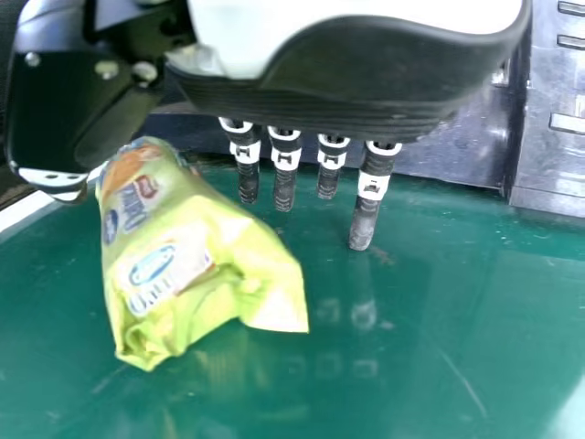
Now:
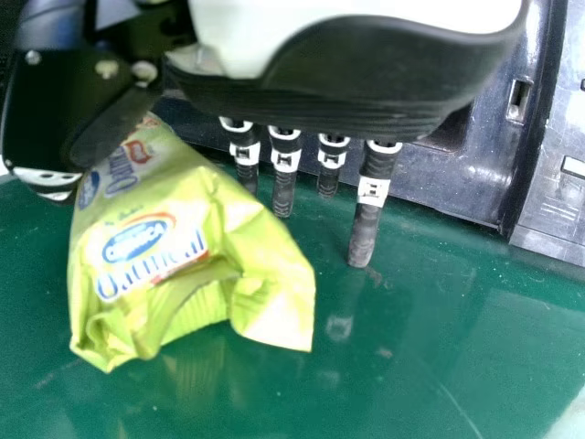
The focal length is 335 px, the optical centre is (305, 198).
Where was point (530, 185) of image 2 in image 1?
[521, 146]
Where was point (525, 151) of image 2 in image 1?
[513, 113]
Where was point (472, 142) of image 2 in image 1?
[463, 111]
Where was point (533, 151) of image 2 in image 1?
[520, 113]
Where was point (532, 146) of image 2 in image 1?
[519, 108]
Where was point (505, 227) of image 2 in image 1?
[506, 188]
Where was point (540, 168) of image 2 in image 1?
[528, 129]
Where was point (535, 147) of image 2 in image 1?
[521, 109]
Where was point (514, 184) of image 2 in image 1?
[508, 146]
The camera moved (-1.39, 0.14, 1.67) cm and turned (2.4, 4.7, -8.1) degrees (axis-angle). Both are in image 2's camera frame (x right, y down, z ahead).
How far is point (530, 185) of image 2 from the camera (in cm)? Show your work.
Match in image 1: (521, 146)
Lens distortion: too large to triangulate
Depth by eye ≈ 16.8 cm
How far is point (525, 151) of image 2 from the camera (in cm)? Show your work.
Match in image 1: (513, 113)
Lens distortion: too large to triangulate
Depth by eye ≈ 18.2 cm
